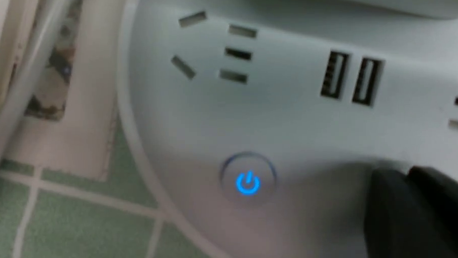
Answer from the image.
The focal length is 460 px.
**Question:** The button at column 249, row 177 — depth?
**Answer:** 12.8 centimetres

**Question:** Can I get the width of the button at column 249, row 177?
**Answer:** 1.5 centimetres

